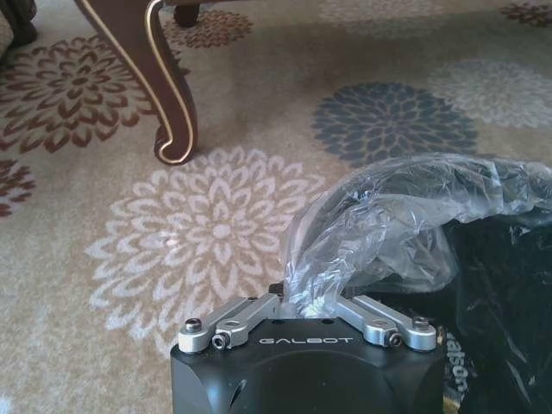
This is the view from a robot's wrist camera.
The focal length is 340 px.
* **farther one between the spot at (x=326, y=51) and the carved table leg seen at (x=164, y=95):** The spot at (x=326, y=51)
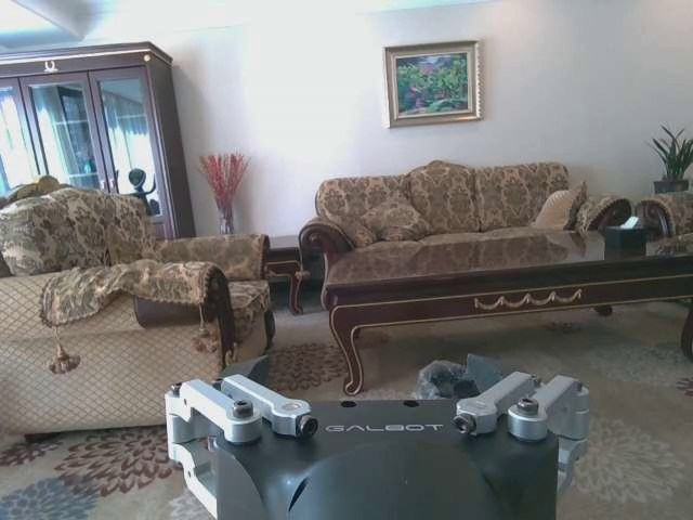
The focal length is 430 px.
* **farther one between the spot at (x=519, y=135) and the spot at (x=383, y=345):** The spot at (x=519, y=135)
